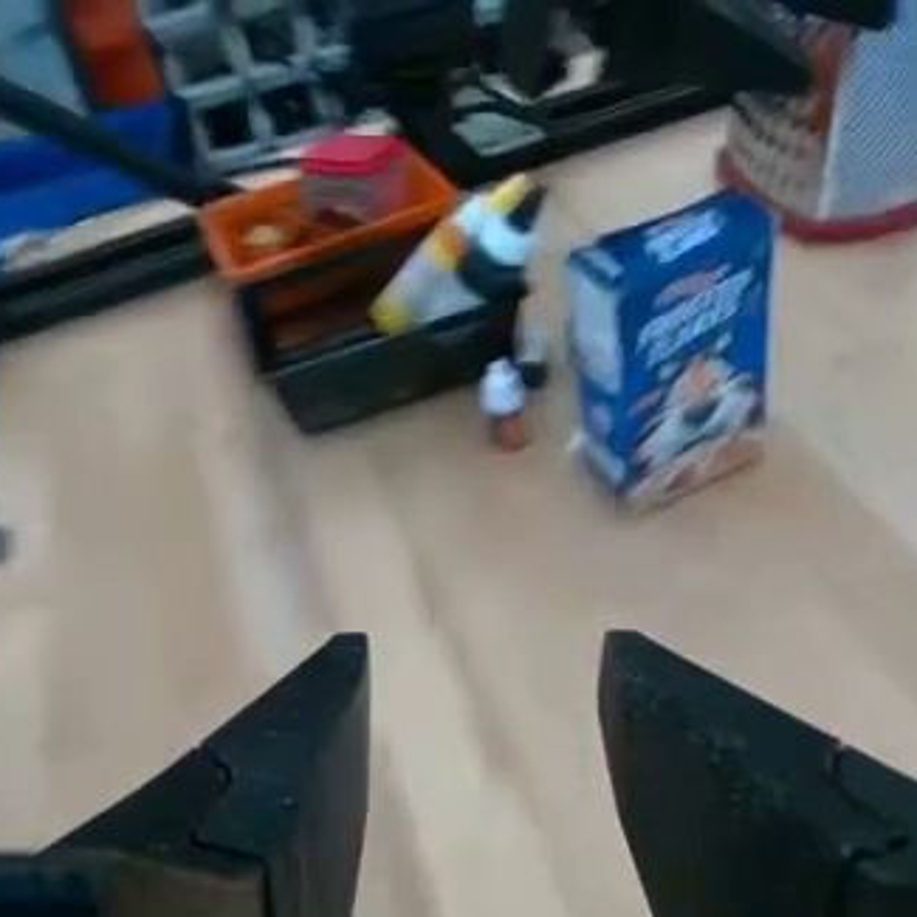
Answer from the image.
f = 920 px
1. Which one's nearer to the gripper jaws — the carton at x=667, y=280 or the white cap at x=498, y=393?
The carton
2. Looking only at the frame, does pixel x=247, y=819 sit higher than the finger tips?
No
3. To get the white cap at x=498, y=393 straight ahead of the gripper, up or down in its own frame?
Down
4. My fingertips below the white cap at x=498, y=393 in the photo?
Yes
